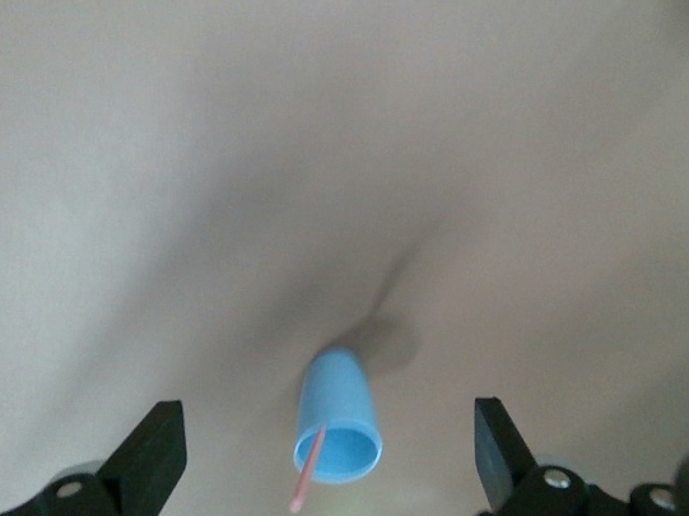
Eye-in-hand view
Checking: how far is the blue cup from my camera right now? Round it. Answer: About 0.45 m
